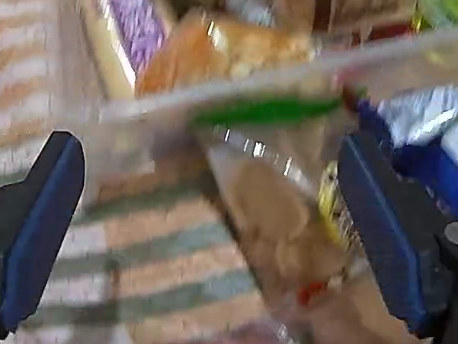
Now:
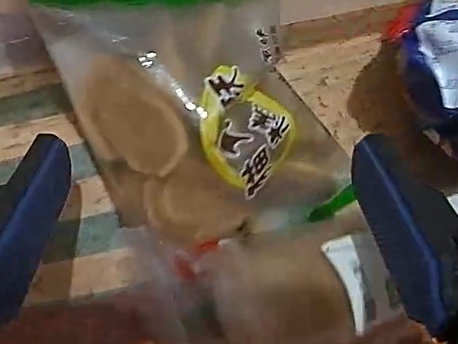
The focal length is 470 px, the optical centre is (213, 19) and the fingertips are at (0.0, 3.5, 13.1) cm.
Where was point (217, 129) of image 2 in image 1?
[330, 206]
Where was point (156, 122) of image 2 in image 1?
[286, 203]
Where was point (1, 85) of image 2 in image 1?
[147, 179]
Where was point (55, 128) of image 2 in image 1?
[196, 210]
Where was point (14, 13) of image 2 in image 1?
[173, 131]
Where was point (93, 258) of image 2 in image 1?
[230, 302]
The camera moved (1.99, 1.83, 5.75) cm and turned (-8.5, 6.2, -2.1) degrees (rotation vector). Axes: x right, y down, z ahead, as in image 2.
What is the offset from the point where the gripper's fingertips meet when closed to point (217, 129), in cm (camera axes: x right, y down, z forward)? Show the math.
In image 1: (330, 206)
Lens distortion: too large to triangulate
Estimated depth ≈ 10.6 cm
Right of the camera = (x - centre x) × depth / focal length = (217 - 213) × 10.6 / 470 = 0.1 cm
Down from the camera = (y - centre y) × depth / focal length = (129 - 19) × 10.6 / 470 = 2.5 cm
Offset = (right, down, depth) - fingertips = (0.1, 2.5, 10.6) - (0.0, 3.5, 13.1) = (0.1, -1.0, -2.5) cm
Between the fingers? maybe
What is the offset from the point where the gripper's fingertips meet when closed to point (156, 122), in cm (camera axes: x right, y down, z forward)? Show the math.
In image 1: (286, 203)
Lens distortion: too large to triangulate
Estimated depth ≈ 11.2 cm
Right of the camera = (x - centre x) × depth / focal length = (156 - 213) × 11.2 / 470 = -1.4 cm
Down from the camera = (y - centre y) × depth / focal length = (122 - 19) × 11.2 / 470 = 2.5 cm
Offset = (right, down, depth) - fingertips = (-1.4, 2.5, 11.2) - (0.0, 3.5, 13.1) = (-1.4, -1.0, -1.9) cm
Between the fingers? maybe
